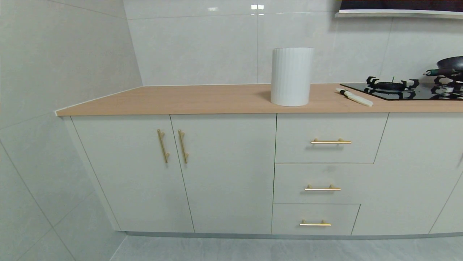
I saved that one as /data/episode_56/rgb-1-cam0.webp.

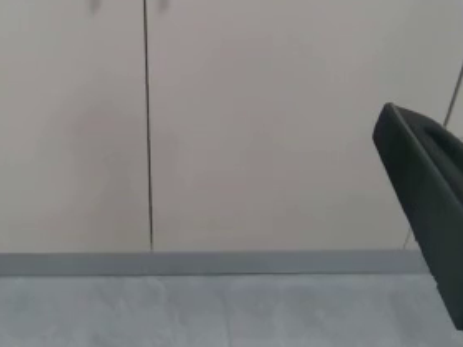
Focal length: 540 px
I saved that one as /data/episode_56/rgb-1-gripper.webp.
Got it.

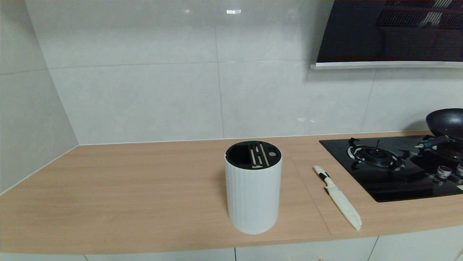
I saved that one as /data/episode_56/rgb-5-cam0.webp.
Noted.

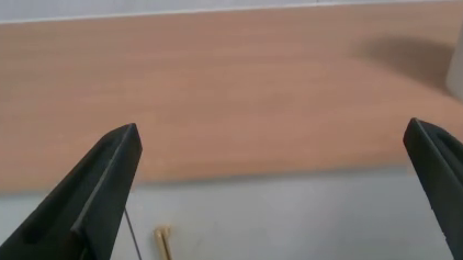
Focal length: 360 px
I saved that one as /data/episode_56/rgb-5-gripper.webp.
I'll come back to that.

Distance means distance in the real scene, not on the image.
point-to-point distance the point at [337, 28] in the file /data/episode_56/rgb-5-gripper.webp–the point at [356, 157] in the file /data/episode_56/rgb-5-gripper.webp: 42.1 cm
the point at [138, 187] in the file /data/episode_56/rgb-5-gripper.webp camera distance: 32.9 cm
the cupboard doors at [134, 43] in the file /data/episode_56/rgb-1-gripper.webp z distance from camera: 65.4 cm
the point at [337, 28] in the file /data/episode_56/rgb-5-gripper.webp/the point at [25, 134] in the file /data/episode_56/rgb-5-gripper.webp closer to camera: the point at [25, 134] in the file /data/episode_56/rgb-5-gripper.webp
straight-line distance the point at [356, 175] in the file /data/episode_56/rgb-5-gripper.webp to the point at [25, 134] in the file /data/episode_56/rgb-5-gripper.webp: 35.4 cm
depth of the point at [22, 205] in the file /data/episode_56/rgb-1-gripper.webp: 78.8 cm
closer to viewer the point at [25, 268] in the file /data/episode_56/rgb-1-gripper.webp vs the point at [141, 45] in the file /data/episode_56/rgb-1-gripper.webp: the point at [141, 45] in the file /data/episode_56/rgb-1-gripper.webp
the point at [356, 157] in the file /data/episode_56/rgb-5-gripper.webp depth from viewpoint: 32.9 cm
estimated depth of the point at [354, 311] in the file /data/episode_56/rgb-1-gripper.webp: 97.7 cm
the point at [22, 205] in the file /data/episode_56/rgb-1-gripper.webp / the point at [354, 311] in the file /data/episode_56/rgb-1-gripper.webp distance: 58.8 cm
